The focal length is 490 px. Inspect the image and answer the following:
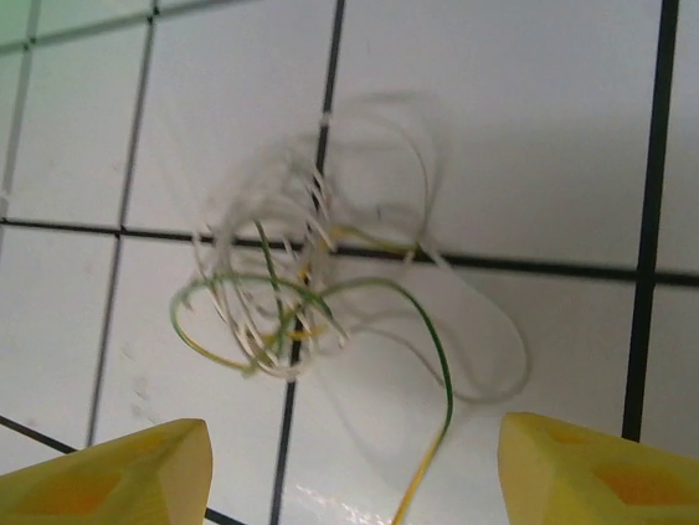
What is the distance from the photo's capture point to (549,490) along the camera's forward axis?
0.07 meters

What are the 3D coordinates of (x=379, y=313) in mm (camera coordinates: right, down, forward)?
(9, 16, 154)

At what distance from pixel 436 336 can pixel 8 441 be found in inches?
8.88

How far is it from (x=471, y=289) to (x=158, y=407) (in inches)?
5.22

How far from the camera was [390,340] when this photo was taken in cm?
15.1

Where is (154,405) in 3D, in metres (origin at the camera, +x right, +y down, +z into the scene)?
(-0.078, 0.057, 0.194)

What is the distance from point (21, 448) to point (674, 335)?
273mm

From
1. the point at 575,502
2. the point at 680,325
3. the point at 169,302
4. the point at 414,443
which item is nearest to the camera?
the point at 575,502

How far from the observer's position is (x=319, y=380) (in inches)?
6.35

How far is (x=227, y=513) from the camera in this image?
17.3cm

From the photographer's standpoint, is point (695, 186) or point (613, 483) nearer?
point (613, 483)

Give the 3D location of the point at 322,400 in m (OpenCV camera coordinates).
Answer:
(-0.009, 0.045, 0.160)

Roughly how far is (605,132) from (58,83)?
0.26 m

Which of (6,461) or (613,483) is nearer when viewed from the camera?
(613,483)

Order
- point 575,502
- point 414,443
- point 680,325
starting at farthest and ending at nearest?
point 414,443, point 680,325, point 575,502

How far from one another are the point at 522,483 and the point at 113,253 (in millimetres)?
194

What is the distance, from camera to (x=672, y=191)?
0.400 ft

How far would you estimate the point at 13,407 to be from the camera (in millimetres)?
239

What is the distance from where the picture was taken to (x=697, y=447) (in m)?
0.11

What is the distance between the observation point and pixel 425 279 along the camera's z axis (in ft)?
0.49

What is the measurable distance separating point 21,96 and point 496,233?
0.27 meters

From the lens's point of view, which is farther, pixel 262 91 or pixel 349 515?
pixel 262 91

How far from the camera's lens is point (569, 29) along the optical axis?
0.14 meters
